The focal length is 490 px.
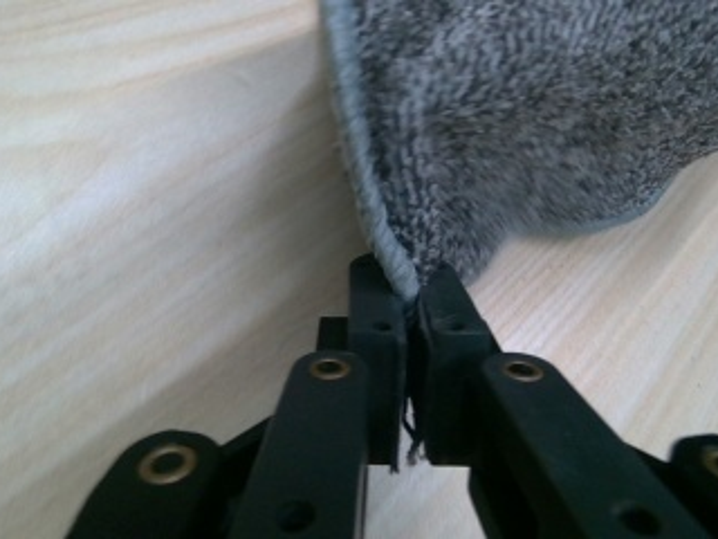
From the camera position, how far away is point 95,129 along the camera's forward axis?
10.8 cm

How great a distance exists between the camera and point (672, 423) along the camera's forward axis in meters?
0.138

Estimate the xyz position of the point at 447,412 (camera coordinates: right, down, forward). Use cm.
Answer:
(1.4, 2.2, 7.7)

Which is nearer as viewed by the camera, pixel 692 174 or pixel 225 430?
pixel 225 430

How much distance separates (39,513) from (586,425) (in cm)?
8.7

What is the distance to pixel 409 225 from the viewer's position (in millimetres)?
94

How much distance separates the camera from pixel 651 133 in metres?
0.130

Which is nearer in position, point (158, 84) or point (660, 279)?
point (158, 84)

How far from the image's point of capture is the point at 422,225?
0.096m

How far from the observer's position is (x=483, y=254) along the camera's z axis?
0.122m

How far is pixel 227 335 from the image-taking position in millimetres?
103

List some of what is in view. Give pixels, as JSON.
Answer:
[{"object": "towel", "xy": [557, 102]}]

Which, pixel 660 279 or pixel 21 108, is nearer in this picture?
pixel 21 108

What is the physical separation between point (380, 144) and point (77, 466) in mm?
80

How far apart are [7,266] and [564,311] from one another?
13.5cm

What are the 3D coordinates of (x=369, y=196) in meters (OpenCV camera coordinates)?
(0.002, -0.013, 0.090)

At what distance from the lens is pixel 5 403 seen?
3.33 inches

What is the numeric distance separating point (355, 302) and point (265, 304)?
31 millimetres
